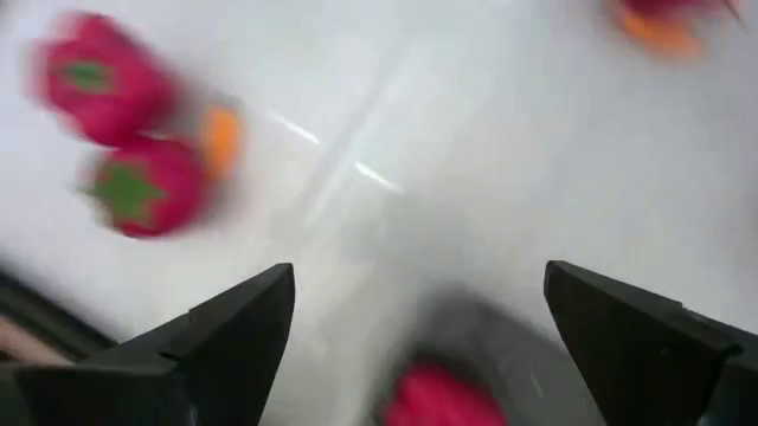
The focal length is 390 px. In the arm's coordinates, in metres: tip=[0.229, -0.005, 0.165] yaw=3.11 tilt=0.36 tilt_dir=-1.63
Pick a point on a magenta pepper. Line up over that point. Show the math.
Magenta pepper: at (444, 397)
Going straight down, the gripper lands at: (394, 245)
Offset right in the image ≈ 0.030 m
Offset up in the image ≈ -0.093 m
Image right, in the arm's axes = (cos(yaw), sin(yaw)) = (cos(3.11), sin(3.11)) = (-1.000, 0.032)
Image up, in the arm's axes = (-sin(yaw), cos(yaw)) = (-0.032, -1.000)
Move = offset right × image right + offset up × image up = 0.030 × (-1.000, 0.032) + (-0.093) × (-0.032, -1.000) = (-0.027, 0.094) m
Goal = tip + move = (0.229, -0.005) + (-0.027, 0.094) = (0.202, 0.089) m
Distance to move = √((-0.027)² + 0.094²) = 0.098 m
Already lined up (within 0.02 m)? 0.098 ≥ 0.02, so no
